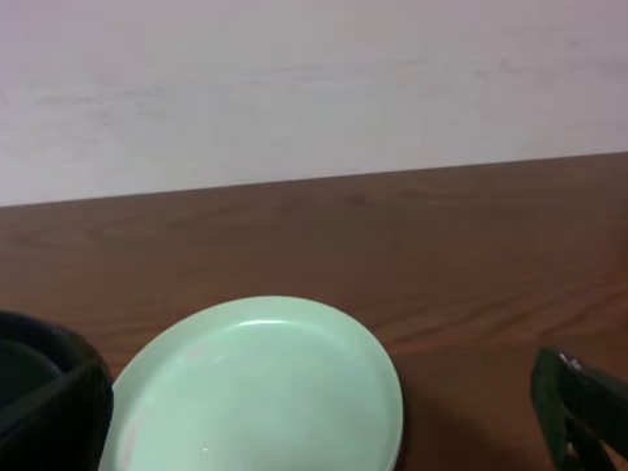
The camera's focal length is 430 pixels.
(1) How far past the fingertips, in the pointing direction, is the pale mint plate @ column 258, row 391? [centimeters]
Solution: 15.2 cm
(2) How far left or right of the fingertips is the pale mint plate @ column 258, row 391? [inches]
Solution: Left 1.4 in
